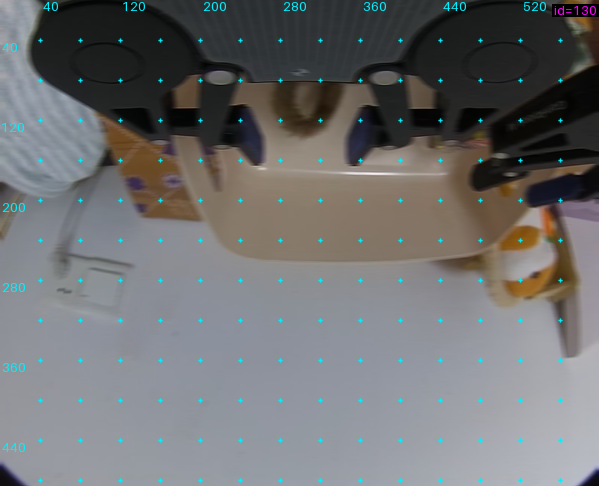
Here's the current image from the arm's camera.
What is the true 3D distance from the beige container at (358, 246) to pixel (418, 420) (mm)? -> 258
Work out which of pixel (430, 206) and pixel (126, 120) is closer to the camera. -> pixel (126, 120)
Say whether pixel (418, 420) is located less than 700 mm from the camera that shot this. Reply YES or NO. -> YES
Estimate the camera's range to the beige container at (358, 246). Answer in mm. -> 284
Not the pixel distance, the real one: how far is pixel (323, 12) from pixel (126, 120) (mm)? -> 67
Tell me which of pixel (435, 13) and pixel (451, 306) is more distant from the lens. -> pixel (451, 306)
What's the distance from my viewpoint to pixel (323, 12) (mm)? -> 39
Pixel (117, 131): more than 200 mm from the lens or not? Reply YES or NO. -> YES
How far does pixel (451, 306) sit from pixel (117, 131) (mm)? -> 532
